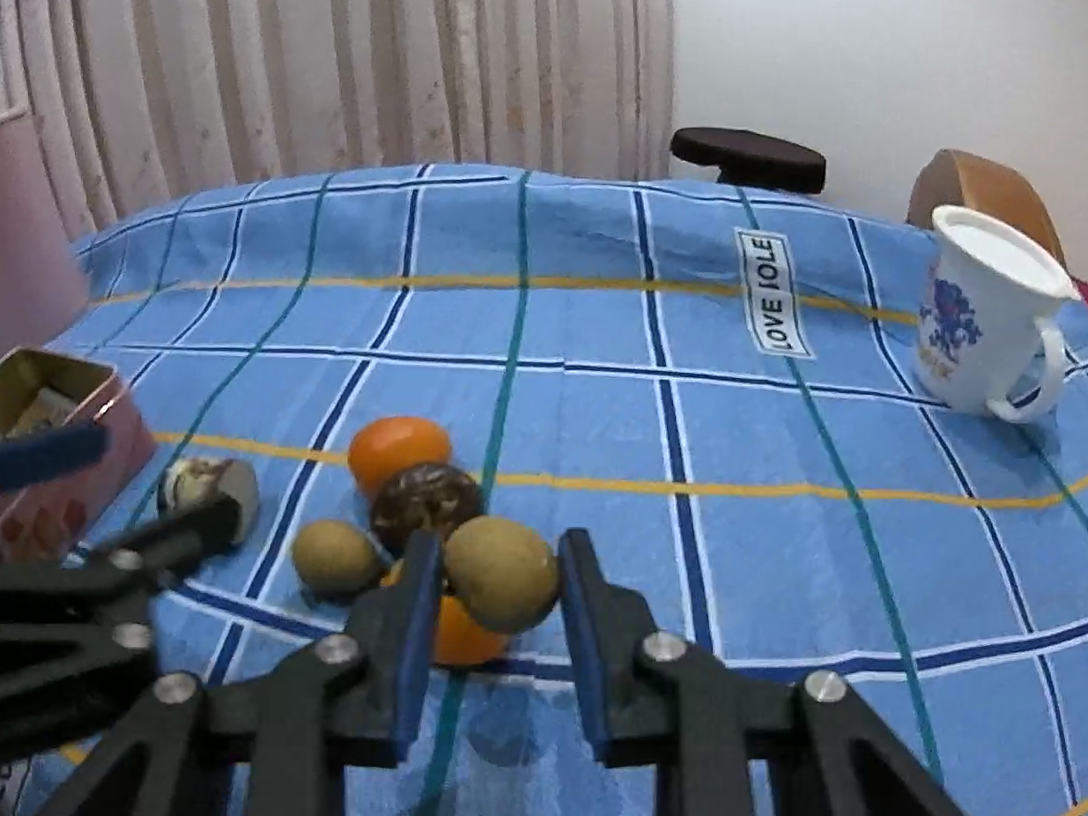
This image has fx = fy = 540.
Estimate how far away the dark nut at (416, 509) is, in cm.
17.7
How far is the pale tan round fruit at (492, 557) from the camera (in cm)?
12.0
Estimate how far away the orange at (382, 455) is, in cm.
20.2
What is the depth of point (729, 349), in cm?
28.0
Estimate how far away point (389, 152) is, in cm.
131.1
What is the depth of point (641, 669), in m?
0.072
